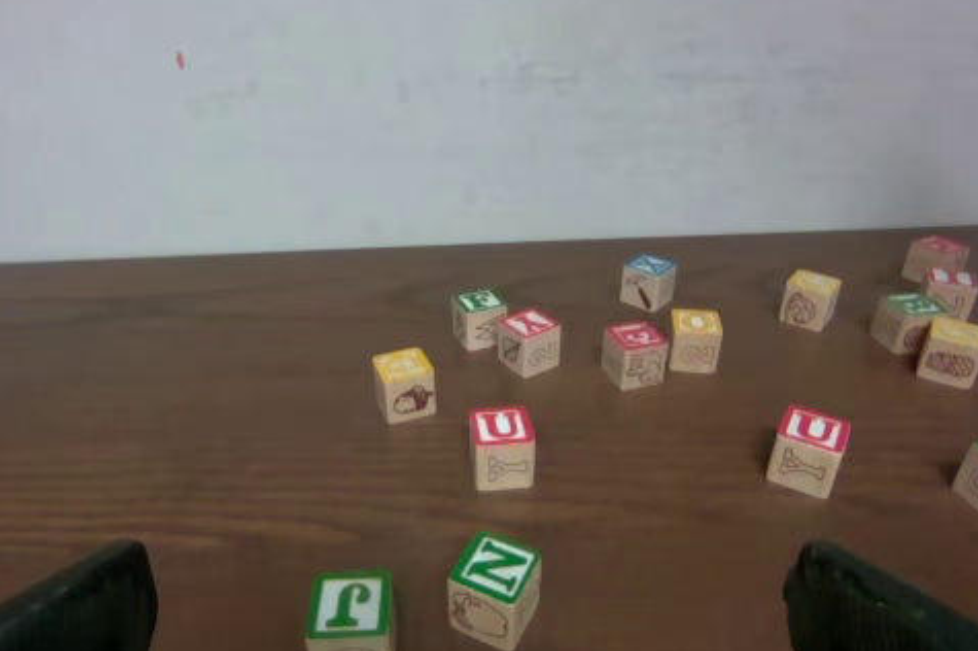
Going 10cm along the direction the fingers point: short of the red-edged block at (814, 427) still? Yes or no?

yes

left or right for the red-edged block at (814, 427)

right

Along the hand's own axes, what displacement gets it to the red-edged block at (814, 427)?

right by 17.5cm, then down by 11.2cm, then forward by 21.1cm

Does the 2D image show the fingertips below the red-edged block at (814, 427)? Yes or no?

yes

